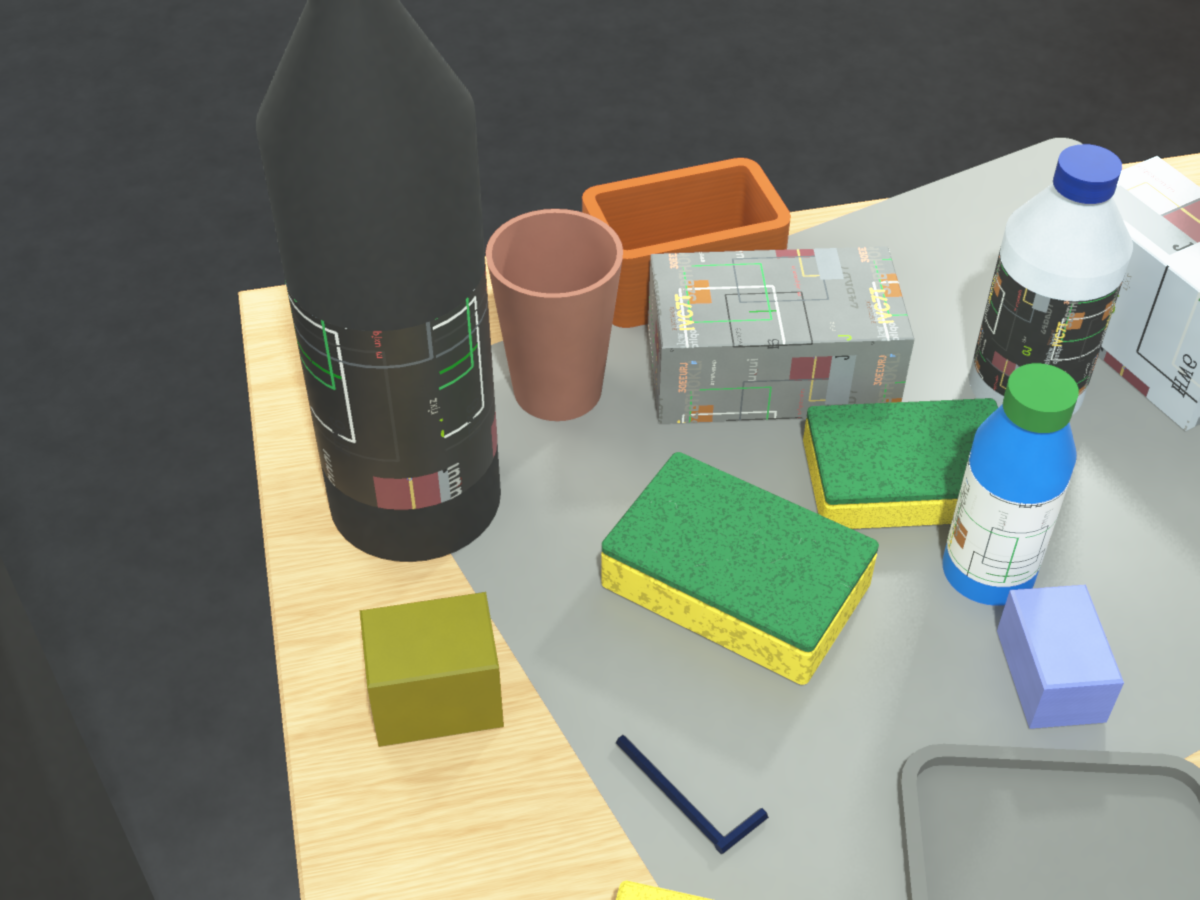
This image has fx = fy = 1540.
**Checking: how far is the bottle at 1013,487 from the cup at 558,324 (m)?**
0.234

**If you stretched a string from point 618,325 straight to the sponge at 739,566, how long would it be (m)?**
0.210

**How much is the distance from point 764,754 to the block at 1059,656 (m)?**
0.138

